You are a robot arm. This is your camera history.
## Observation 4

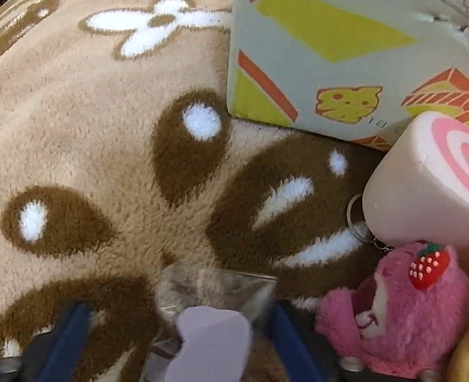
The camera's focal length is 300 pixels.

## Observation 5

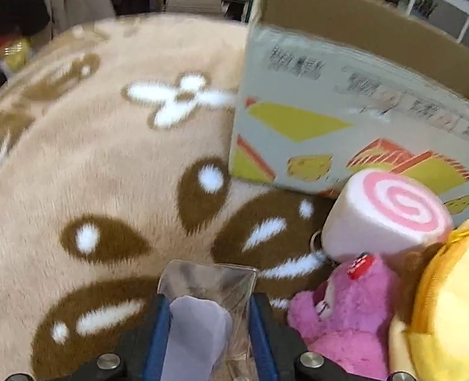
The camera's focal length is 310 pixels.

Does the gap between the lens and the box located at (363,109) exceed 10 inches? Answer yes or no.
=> No
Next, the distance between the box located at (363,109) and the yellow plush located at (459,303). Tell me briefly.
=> 4.3 inches
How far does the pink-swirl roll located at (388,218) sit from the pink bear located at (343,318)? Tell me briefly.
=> About 2.3 inches apart.
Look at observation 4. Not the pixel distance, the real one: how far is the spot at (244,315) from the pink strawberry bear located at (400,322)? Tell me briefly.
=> Around 2.3 inches.
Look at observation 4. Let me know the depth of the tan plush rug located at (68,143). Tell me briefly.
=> Around 5.1 inches.
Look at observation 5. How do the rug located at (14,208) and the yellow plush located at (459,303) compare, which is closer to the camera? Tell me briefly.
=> Going with the yellow plush.
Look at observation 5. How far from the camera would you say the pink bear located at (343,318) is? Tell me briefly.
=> About 5.6 inches.
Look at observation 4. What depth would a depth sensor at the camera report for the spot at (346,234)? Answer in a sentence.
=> I'd say 5.2 inches.
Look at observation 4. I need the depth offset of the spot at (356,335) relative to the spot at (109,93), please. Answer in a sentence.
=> Depth difference is -1.7 inches.
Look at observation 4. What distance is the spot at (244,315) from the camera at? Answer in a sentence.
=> Its depth is about 4.1 inches.
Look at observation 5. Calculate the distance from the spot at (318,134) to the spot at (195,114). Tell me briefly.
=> roughly 4.6 inches
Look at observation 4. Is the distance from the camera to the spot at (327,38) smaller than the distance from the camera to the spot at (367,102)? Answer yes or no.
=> Yes
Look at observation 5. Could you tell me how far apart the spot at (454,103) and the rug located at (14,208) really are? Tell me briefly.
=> Somewhere around 11.7 inches.
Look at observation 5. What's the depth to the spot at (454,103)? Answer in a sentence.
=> That's 5.1 inches.
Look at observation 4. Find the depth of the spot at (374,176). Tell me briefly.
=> Maybe 4.9 inches.
